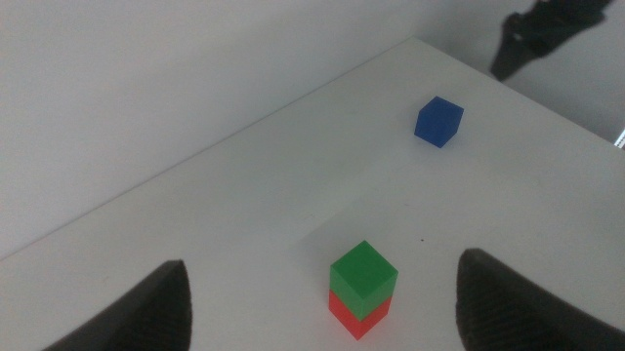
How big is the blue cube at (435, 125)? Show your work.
True size: about 6.9 cm
Opposite edges: (428, 140), (448, 101)
Apparent size = sqrt((448 - 428)^2 + (140 - 101)^2) = 44 px
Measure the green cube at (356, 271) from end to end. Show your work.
True size: about 6.6 cm
Opposite edges: (342, 256), (383, 301)
Apparent size = sqrt((383 - 342)^2 + (301 - 256)^2) = 61 px
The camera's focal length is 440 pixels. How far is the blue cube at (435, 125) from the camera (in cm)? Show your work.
Distance = focal length * true size / apparent size = 440 * 6.9 / 44 = 69.0 cm
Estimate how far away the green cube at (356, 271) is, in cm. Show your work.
Distance = focal length * true size / apparent size = 440 * 6.6 / 61 = 47.6 cm
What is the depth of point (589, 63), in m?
0.81
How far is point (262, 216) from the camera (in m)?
0.64
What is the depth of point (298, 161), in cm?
71.0
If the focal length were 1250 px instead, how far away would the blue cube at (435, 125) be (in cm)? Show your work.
Distance = focal length * true size / apparent size = 1250 * 6.9 / 44 = 196.0 cm
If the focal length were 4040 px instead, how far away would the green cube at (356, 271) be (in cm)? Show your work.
Distance = focal length * true size / apparent size = 4040 * 6.6 / 61 = 437.1 cm
